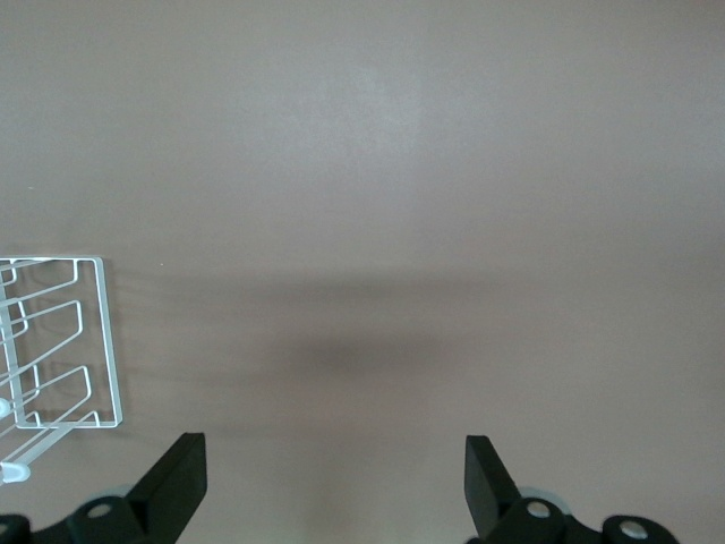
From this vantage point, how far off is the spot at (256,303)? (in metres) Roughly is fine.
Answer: ~0.55 metres
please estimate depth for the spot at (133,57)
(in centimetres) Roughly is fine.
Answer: ~49 centimetres
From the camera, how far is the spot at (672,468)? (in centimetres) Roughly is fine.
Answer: ~59 centimetres
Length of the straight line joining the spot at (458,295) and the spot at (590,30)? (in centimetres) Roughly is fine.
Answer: ~33 centimetres
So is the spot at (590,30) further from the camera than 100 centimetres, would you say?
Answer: No
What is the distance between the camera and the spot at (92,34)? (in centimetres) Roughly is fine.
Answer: ~49 centimetres
